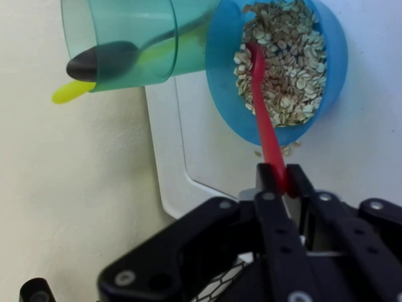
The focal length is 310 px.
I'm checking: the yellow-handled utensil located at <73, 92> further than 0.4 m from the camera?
no

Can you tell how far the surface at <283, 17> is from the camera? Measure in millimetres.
229

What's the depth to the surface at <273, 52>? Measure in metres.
0.25

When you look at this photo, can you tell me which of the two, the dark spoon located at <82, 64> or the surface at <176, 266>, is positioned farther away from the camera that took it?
dark spoon located at <82, 64>

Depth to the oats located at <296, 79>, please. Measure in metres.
0.23

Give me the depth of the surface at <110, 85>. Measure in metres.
0.22

